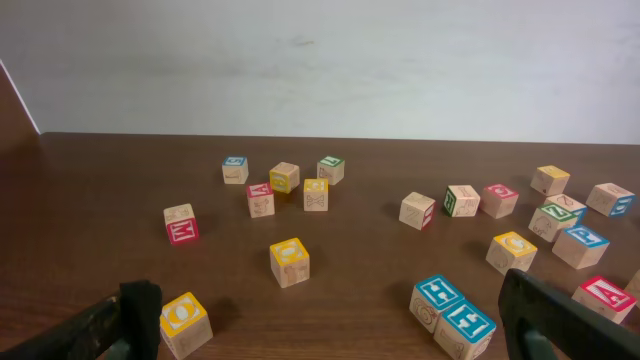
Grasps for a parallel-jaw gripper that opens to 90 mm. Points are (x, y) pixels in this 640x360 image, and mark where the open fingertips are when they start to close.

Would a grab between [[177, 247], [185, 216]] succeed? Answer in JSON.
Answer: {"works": true}

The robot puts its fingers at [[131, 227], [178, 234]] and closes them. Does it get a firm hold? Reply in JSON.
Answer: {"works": false, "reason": "finger_hits_object"}

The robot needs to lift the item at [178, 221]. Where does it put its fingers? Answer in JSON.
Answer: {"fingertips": [[159, 237], [206, 224]]}

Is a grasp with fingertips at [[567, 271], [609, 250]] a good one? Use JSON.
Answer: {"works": true}

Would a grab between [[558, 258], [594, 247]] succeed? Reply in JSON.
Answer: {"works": true}

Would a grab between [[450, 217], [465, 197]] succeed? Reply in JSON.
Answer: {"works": true}

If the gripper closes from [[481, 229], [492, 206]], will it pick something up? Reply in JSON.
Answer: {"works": false, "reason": "misses"}

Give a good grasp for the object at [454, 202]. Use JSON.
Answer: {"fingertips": [[443, 194], [469, 221]]}

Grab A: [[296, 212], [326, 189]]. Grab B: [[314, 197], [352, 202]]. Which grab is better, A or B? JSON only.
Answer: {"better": "A", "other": "finger_hits_object"}

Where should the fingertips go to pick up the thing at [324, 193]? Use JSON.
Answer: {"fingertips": [[296, 196], [337, 205]]}

